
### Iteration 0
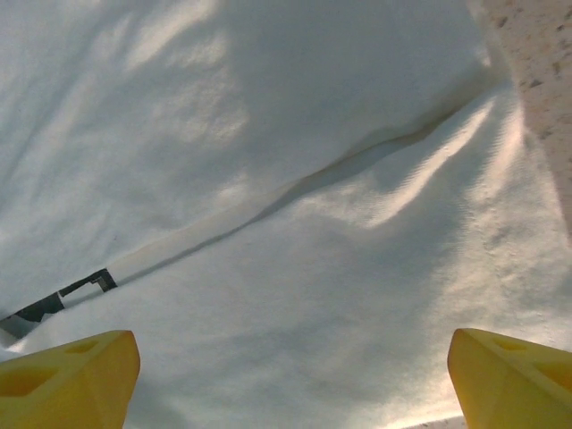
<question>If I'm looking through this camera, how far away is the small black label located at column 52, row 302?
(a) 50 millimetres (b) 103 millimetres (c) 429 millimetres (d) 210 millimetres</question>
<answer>d</answer>
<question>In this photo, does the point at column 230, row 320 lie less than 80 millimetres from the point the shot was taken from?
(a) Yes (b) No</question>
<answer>b</answer>

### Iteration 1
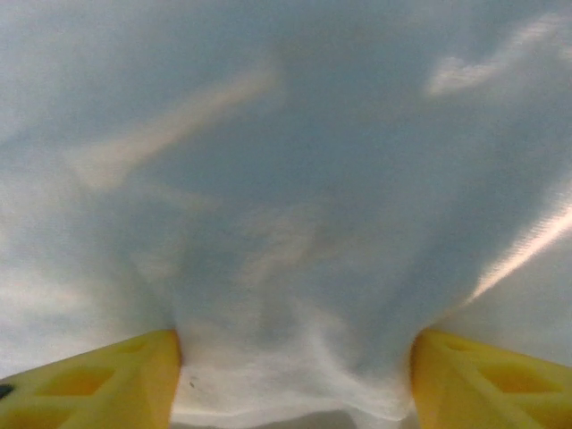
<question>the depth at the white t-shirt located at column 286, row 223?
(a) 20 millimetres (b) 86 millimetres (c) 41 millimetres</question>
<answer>b</answer>

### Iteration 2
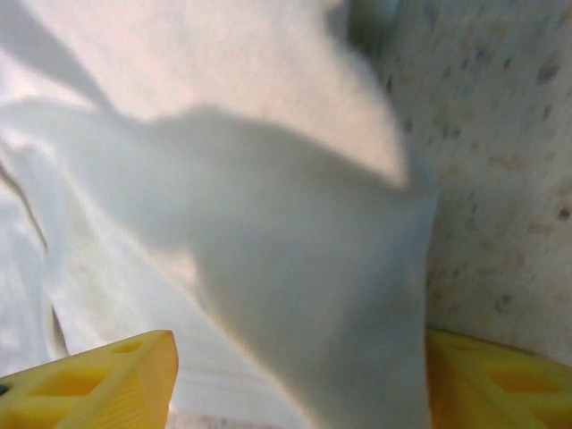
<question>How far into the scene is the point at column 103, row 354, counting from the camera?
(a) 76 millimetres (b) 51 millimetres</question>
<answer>a</answer>
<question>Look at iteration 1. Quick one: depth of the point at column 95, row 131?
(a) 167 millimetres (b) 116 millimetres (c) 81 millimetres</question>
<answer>c</answer>
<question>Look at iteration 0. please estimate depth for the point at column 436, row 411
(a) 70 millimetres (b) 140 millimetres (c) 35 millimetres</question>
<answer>b</answer>
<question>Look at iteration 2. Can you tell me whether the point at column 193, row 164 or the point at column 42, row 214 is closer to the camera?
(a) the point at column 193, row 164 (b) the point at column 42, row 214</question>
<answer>a</answer>
